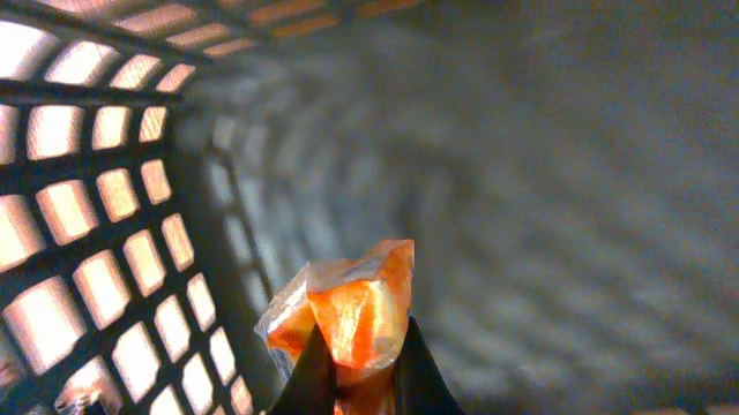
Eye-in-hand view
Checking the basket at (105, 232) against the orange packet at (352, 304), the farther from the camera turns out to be the basket.
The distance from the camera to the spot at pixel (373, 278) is 3 in.
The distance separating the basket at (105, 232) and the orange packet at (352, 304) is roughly 5 in.
